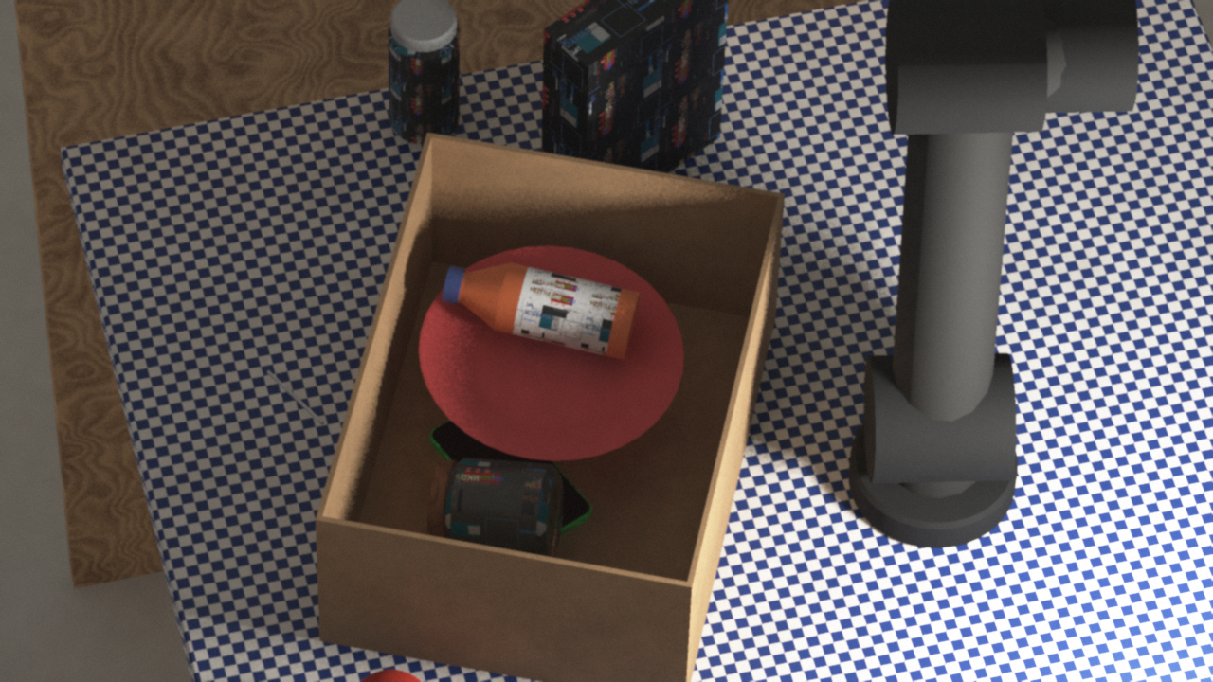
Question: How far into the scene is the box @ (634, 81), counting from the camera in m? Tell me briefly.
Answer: The estimated depth of the box @ (634, 81) from the camera is 4.60 meters.

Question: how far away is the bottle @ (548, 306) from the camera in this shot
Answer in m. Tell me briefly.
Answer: Along the camera's viewing axis, the bottle @ (548, 306) is 4.49 meters out.

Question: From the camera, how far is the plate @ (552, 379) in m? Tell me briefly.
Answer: Relative to the camera, the plate @ (552, 379) sits at a depth of 4.52 meters.

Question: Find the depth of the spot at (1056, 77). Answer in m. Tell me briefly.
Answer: From the viewpoint of this photo, the spot at (1056, 77) is 4.25 meters away.

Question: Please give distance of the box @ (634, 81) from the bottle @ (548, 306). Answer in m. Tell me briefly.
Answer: The distance from the box @ (634, 81) to the bottle @ (548, 306) is 0.23 meters.

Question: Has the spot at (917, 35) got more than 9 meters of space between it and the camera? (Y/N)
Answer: N

